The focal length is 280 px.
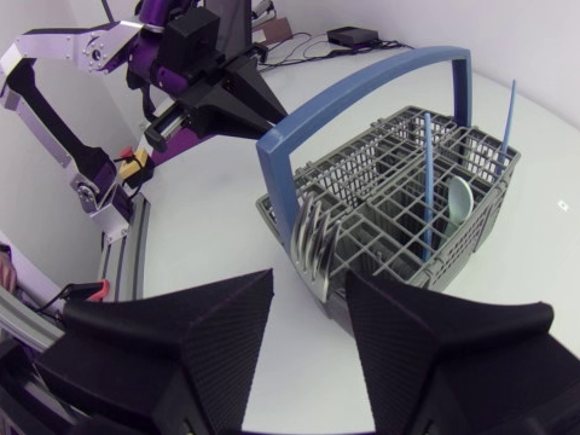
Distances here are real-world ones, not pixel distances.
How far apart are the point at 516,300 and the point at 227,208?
16.77 inches

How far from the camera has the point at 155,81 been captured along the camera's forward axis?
233 millimetres

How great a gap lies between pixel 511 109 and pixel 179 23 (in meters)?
0.299

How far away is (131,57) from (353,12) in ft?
3.773

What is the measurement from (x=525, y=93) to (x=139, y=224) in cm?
89.5

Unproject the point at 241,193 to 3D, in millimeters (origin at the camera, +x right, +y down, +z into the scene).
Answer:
(-83, -39, 459)

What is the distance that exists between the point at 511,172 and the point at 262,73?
942 mm

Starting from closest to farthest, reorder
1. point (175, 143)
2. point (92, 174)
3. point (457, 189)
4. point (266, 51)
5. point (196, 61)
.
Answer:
point (457, 189)
point (196, 61)
point (266, 51)
point (92, 174)
point (175, 143)

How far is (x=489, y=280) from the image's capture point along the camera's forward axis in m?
0.236

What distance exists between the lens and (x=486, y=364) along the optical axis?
29 millimetres

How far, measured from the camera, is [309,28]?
1510mm

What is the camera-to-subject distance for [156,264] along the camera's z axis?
1.334 ft

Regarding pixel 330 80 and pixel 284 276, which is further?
pixel 330 80

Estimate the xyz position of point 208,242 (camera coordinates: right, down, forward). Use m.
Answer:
(-0.124, 0.038, 0.405)

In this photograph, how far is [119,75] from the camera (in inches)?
82.55

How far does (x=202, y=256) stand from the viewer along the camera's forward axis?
15.30 inches

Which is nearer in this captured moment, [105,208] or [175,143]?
[105,208]

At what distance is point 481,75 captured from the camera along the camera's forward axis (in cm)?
53.6

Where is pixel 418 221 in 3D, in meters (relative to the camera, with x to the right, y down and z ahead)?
(0.093, 0.004, 0.185)

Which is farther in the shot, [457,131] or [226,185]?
[226,185]

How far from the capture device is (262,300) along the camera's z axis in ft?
0.285

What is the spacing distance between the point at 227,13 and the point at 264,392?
111.6 centimetres

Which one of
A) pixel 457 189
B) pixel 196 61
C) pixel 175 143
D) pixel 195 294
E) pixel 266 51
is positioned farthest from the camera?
pixel 175 143
